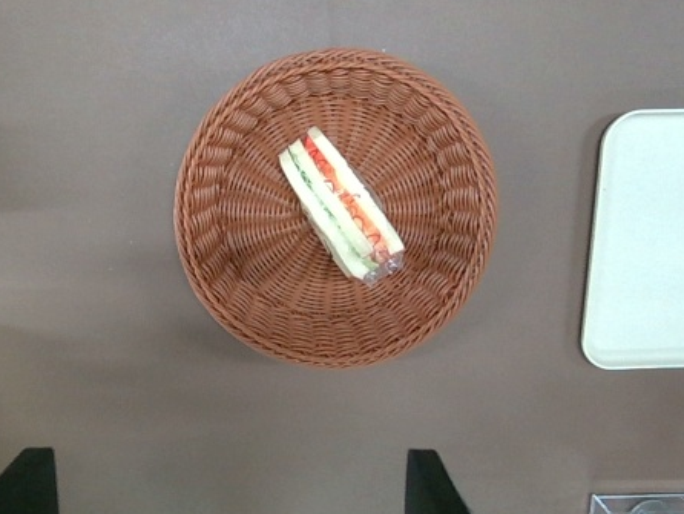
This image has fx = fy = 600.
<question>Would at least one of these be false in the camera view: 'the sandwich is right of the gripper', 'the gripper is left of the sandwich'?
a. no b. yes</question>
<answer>a</answer>
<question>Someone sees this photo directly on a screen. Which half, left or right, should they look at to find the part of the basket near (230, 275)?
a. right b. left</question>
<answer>b</answer>
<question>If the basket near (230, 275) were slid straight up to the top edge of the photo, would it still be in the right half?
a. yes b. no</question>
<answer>b</answer>
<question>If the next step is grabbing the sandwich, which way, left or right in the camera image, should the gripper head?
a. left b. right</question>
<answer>b</answer>
